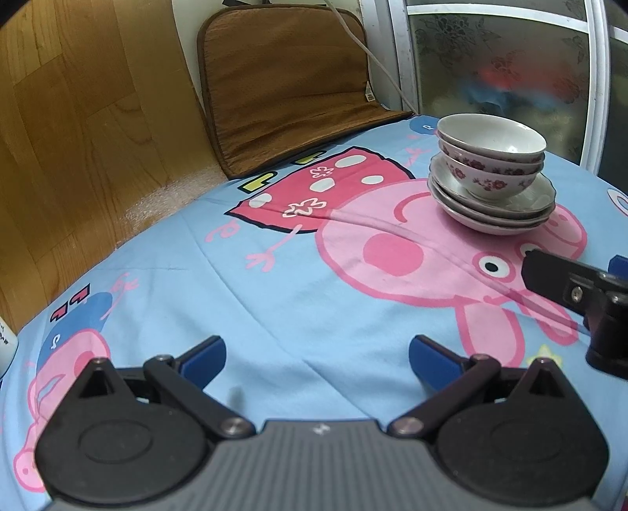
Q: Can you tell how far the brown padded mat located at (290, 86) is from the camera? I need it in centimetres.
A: 44.6
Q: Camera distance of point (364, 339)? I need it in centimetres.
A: 16.4
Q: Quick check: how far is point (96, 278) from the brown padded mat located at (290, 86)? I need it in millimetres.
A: 437
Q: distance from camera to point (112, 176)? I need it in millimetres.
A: 341
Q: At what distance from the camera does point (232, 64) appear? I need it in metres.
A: 0.364
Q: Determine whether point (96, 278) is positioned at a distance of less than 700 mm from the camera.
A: yes
